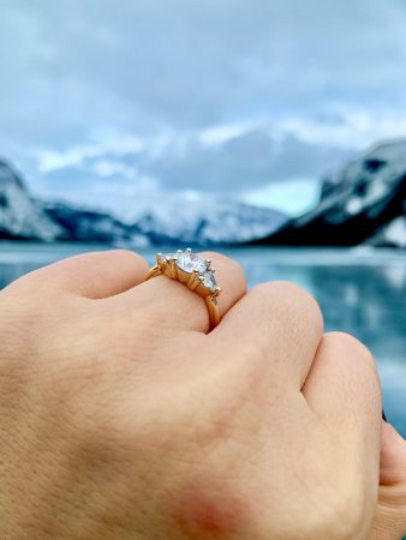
the depth at the ring setting at 191,276? Measure in centimeters.
16.8cm
